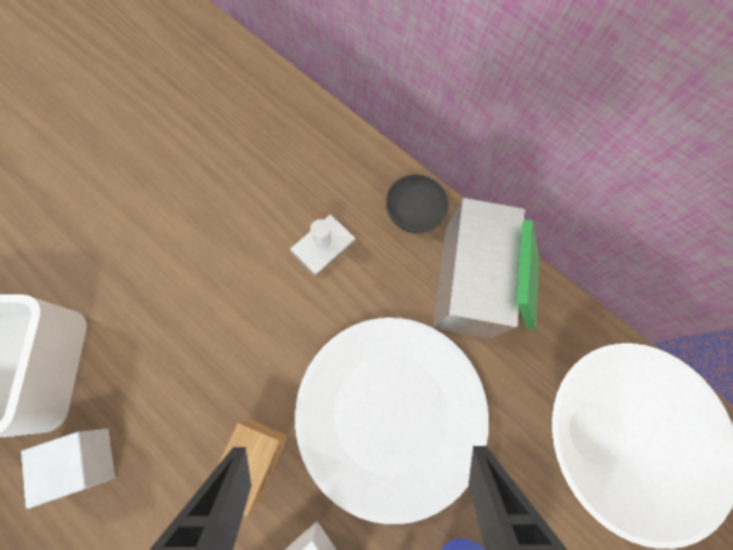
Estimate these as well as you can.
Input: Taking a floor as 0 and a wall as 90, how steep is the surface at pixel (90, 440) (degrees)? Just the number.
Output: 90
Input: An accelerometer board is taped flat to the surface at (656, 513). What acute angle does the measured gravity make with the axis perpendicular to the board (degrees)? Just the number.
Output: 55
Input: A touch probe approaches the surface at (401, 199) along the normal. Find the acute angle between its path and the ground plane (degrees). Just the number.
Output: 90
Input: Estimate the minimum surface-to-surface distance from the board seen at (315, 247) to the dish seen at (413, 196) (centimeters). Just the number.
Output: 4.9
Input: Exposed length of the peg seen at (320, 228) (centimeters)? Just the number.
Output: 3.3
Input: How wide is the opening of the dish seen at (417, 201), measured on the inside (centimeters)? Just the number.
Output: 7.4
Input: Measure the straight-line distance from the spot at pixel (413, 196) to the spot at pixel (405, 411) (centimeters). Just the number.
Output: 25.3
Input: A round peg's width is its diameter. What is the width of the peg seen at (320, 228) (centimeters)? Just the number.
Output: 2.1
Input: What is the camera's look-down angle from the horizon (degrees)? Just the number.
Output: 72
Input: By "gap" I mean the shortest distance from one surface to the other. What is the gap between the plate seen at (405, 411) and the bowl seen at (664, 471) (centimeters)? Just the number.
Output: 6.4
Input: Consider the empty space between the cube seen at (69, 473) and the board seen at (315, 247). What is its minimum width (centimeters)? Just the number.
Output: 25.9
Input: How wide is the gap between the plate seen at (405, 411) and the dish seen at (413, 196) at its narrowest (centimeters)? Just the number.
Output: 10.6
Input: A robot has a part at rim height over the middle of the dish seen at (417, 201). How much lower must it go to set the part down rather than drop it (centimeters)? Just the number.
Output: 1.3
